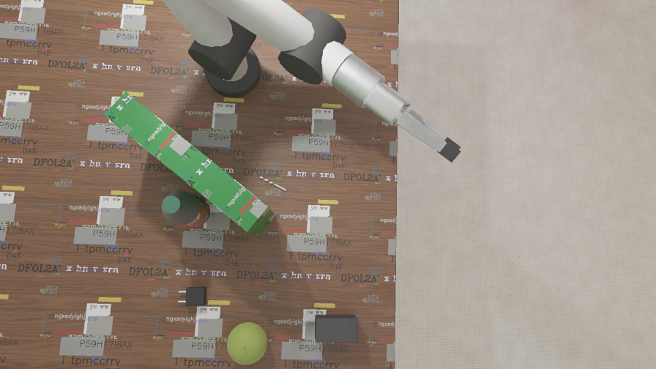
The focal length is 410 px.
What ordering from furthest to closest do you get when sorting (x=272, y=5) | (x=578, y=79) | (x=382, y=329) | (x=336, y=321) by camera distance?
(x=578, y=79), (x=382, y=329), (x=336, y=321), (x=272, y=5)

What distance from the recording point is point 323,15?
27.92 inches

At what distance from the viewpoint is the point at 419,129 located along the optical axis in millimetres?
671

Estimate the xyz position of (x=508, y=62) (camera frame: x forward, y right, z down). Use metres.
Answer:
(1.804, 0.799, -0.539)

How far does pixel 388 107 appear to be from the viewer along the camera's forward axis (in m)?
0.685

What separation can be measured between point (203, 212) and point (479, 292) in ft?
4.150

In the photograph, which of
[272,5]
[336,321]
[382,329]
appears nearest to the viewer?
[272,5]

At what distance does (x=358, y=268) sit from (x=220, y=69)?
0.482 metres

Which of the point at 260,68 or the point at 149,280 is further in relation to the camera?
the point at 260,68

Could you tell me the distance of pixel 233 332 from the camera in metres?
0.775

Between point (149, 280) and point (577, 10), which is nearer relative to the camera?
point (149, 280)

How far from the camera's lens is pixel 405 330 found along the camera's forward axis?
1603 millimetres

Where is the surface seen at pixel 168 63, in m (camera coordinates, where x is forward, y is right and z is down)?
(0.894, -0.351, -0.266)

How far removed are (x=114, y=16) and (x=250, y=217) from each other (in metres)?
0.602

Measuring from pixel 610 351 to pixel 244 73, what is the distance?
5.867 ft

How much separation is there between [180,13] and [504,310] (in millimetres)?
1579

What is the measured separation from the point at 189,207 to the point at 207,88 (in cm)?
30.1

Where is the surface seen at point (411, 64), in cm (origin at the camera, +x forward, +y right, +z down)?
(176.9, 36.4, -52.0)

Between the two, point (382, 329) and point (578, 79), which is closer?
point (382, 329)

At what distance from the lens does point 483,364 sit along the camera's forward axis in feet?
5.268

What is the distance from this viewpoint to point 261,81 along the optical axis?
90.3cm

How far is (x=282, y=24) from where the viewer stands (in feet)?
2.175

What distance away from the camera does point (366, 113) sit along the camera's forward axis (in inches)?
35.82
